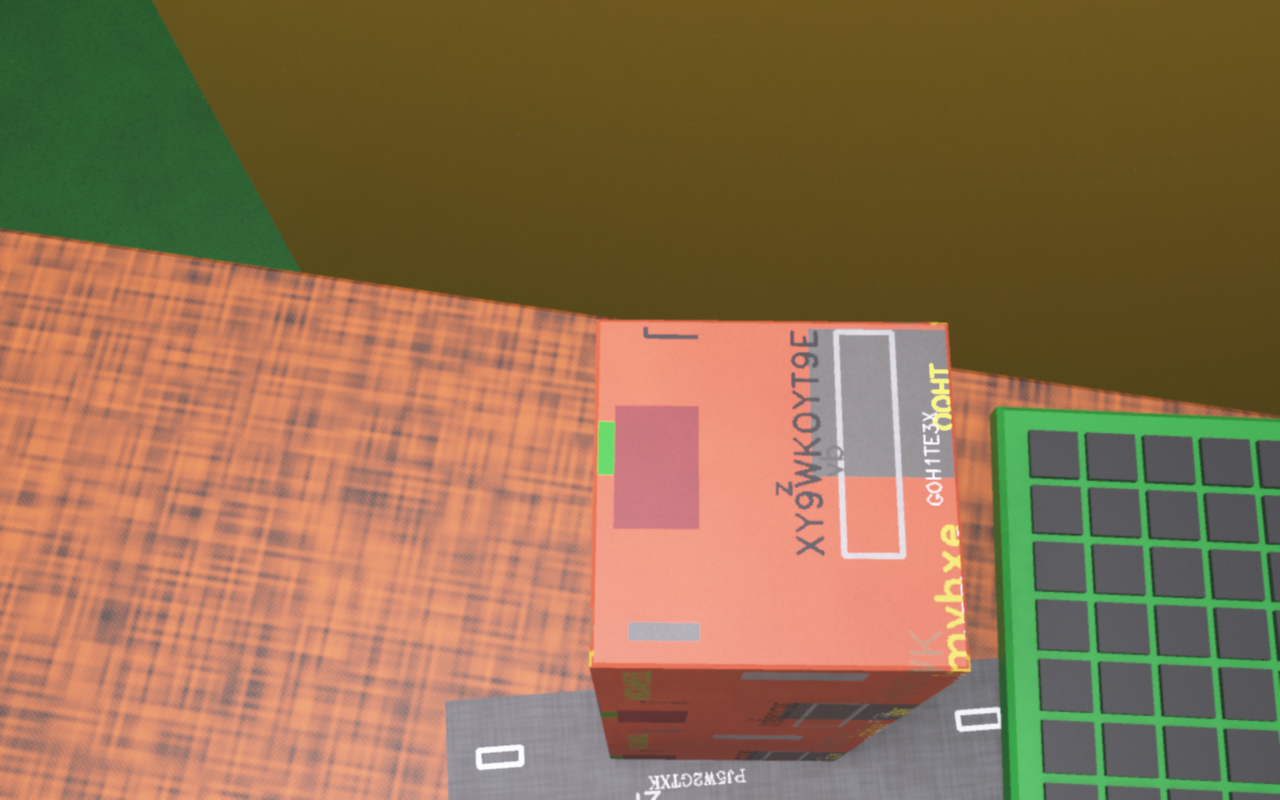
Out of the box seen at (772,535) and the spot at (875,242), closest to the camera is the box seen at (772,535).
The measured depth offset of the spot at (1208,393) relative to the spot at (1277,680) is fifty-five centimetres.
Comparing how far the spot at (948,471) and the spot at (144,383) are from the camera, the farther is the spot at (144,383).
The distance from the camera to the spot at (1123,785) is forty-four centimetres.
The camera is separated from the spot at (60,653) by forty-six centimetres.
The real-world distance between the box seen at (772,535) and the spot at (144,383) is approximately thirty centimetres.
